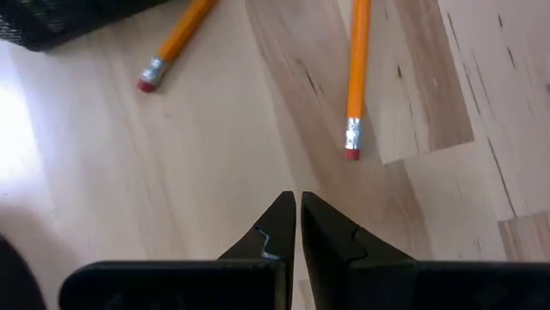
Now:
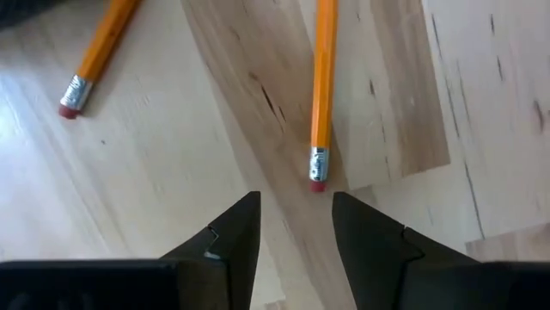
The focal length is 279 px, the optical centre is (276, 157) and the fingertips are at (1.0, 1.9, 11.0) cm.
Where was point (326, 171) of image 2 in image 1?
[361, 141]
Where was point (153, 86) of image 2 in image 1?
[216, 70]
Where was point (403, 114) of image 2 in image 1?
[428, 93]
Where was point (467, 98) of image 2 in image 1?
[483, 79]
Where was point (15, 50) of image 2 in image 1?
[110, 41]
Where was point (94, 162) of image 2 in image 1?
[157, 132]
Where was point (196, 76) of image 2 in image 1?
[252, 62]
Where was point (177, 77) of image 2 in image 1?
[236, 64]
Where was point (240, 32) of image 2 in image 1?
[290, 28]
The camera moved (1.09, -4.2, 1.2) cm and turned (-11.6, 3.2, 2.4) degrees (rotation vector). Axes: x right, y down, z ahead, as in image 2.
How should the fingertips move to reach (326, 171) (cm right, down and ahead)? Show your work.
In image 1: (361, 141)
Lens distortion: small
Corrected for the turn = (361, 141) rotated by (11.6, -3.2, -2.4) degrees = (345, 80)
Shift in y = 80 - 171 = -91 px
Pixels from centre = 80 - 157 = -77 px
Depth = (focal length * move down - pixels from centre * move ahead) / shift = (279 * (-4.2) - (-77) * 1.2) / (-91) = (-1171.8 - (-92.4)) / (-91) = -1079.4 / (-91) = 11.9 cm
Right of the camera = (x - centre x) * depth / focal length = (326 - 276) * 11.9 / 279 = 2.1 cm
Down from the camera = (y - centre y) * depth / focal length = (171 - 157) * 11.9 / 279 = 0.6 cm
From the fingertips = (right, down, depth) - fingertips = (2.1, 0.6, 11.9) - (1.0, 1.9, 11.0) = (1.1, -1.3, 0.9) cm
Is that point where the fingertips would close? maybe
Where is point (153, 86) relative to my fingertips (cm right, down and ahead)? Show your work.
In image 1: (216, 70)
Lens distortion: small
Corrected for the turn = (216, 70) rotated by (11.6, -3.2, -2.4) degrees = (188, 4)
Shift in y = 4 - 86 = -82 px
Pixels from centre = 4 - 157 = -153 px
Depth = (focal length * move down - pixels from centre * move ahead) / shift = (279 * (-4.2) - (-153) * 1.2) / (-82) = (-1171.8 - (-183.6)) / (-82) = -988.2 / (-82) = 12.1 cm
Right of the camera = (x - centre x) * depth / focal length = (153 - 276) * 12.1 / 279 = -5.3 cm
Down from the camera = (y - centre y) * depth / focal length = (86 - 157) * 12.1 / 279 = -3.1 cm
From the fingertips = (right, down, depth) - fingertips = (-5.3, -3.1, 12.1) - (1.0, 1.9, 11.0) = (-6.3, -5.0, 1.1) cm
Is that point where the fingertips would close? no
